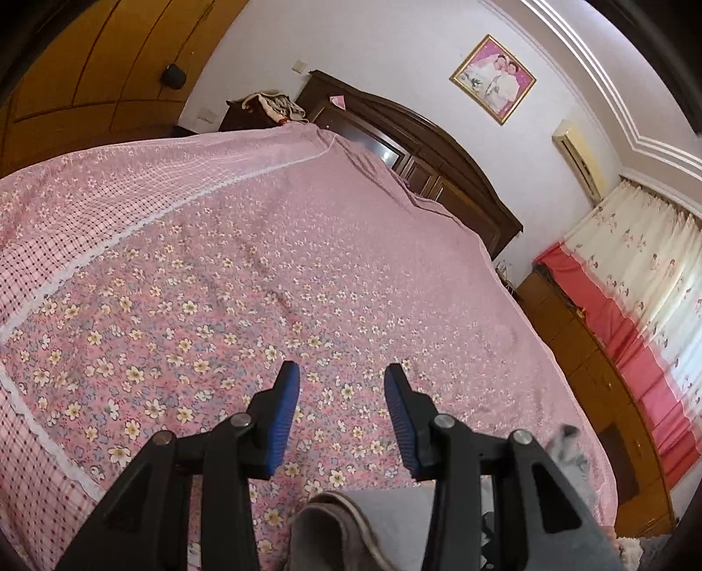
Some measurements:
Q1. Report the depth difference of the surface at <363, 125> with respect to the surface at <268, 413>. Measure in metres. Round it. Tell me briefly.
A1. Looks like 1.6 metres.

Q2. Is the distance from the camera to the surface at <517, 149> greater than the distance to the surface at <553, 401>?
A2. yes

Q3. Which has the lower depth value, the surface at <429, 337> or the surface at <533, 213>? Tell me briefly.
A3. The surface at <429, 337> is closest.

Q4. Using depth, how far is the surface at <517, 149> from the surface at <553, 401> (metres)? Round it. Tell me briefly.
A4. That's roughly 2.0 metres.

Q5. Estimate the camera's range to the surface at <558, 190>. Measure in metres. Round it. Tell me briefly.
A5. The camera is 1.7 metres from the surface at <558, 190>.

